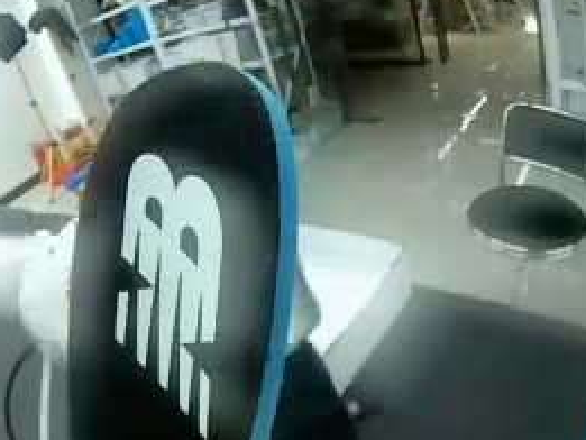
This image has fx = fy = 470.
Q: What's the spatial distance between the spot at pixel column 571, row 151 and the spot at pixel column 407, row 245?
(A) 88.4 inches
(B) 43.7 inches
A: B
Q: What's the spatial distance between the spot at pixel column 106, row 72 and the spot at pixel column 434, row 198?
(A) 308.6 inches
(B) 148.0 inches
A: B
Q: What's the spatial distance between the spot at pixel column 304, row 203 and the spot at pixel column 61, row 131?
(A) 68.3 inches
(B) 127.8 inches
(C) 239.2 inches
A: B
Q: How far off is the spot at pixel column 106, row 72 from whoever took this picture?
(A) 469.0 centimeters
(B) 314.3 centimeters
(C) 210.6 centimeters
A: A
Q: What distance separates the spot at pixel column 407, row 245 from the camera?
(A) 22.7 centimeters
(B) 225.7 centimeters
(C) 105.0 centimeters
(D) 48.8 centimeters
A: B
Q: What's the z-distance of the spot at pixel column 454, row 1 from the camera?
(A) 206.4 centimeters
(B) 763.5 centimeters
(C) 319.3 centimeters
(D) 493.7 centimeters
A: D
